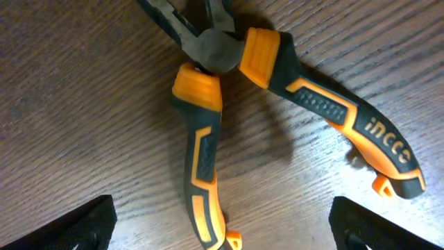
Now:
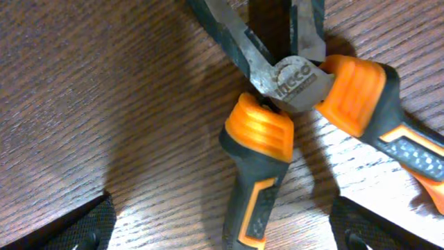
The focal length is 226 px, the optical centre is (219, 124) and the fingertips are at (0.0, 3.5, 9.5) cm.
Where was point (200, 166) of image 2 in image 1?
[164, 129]
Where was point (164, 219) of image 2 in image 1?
[140, 179]
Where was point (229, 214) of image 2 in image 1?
[186, 164]
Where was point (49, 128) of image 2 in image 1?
[43, 101]
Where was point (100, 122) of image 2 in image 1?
[83, 94]
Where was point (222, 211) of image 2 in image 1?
[183, 164]
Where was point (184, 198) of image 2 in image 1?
[154, 159]
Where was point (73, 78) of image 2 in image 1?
[59, 59]
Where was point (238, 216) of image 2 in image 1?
[189, 163]
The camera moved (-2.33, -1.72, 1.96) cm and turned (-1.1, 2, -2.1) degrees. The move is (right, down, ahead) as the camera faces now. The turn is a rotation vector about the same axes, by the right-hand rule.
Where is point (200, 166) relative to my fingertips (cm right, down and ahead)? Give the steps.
Match in image 1: (164, 129)
Lens distortion: small
With the camera's turn undone = (164, 129) rotated by (1.1, -2, 2.1) degrees = (156, 123)
Shift in x = 156 - 200 = -44 px
Pixels from centre = 156 - 219 = -63 px
Depth = (focal length * move right - pixels from centre * move ahead) / shift = (226 * (-2.33) - (-63) * 1.96) / (-44) = (-526.58 - (-123.48)) / (-44) = -403.1 / (-44) = 9.2 cm
Right of the camera = (x - centre x) * depth / focal length = (200 - 219) * 9.2 / 226 = -0.8 cm
Down from the camera = (y - centre y) * depth / focal length = (166 - 124) * 9.2 / 226 = 1.7 cm
From the fingertips = (right, down, depth) - fingertips = (-0.8, 1.7, 9.2) - (0.0, 3.5, 9.5) = (-0.8, -1.8, -0.3) cm
Between the fingers? maybe
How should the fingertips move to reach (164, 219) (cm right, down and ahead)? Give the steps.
Match in image 1: (140, 179)
Lens distortion: small
With the camera's turn undone = (140, 179) rotated by (1.1, -2, 2.1) degrees = (129, 172)
Shift in y = 172 - 219 = -47 px
Pixels from centre = 172 - 124 = 48 px
Depth = (focal length * move down - pixels from centre * move ahead) / shift = (226 * (-1.72) - 48 * 1.96) / (-47) = (-388.72 - 94.08) / (-47) = -482.8 / (-47) = 10.3 cm
Right of the camera = (x - centre x) * depth / focal length = (164 - 219) * 10.3 / 226 = -2.5 cm
Down from the camera = (y - centre y) * depth / focal length = (219 - 124) * 10.3 / 226 = 4.3 cm
From the fingertips = (right, down, depth) - fingertips = (-2.5, 4.3, 10.3) - (0.0, 3.5, 9.5) = (-2.5, 0.8, 0.8) cm
Between the fingers? maybe
